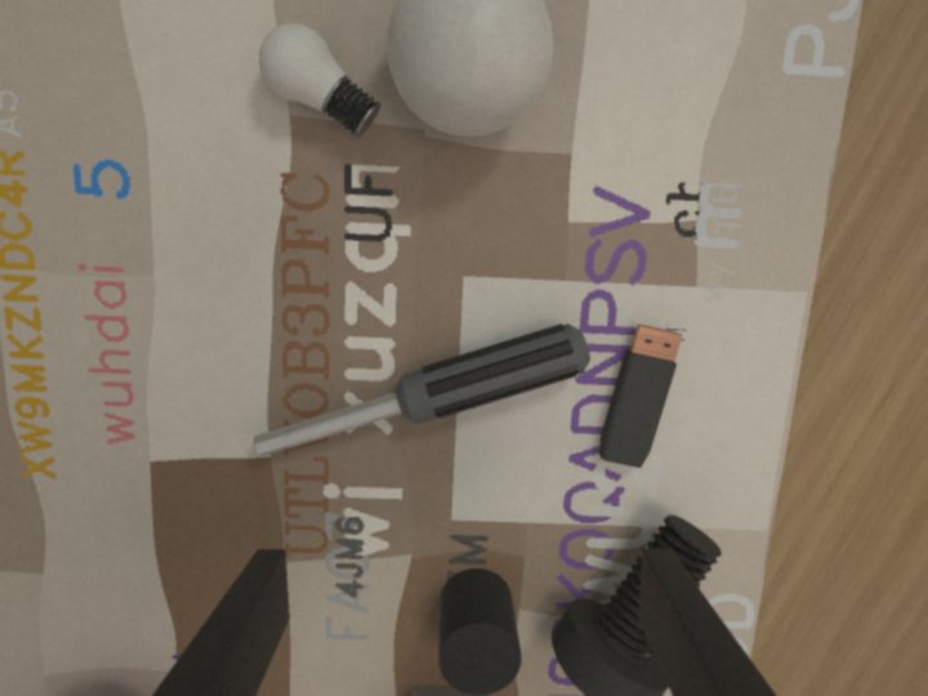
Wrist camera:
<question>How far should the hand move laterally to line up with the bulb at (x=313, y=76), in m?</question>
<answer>0.040 m left.</answer>
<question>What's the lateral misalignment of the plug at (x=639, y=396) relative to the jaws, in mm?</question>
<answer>56 mm right.</answer>
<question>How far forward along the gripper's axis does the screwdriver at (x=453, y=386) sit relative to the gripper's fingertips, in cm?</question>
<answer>8.1 cm.</answer>
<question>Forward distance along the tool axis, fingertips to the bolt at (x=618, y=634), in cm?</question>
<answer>7.5 cm.</answer>
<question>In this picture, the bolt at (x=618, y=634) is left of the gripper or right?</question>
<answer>Right.</answer>
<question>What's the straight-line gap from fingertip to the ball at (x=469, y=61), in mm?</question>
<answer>113 mm.</answer>
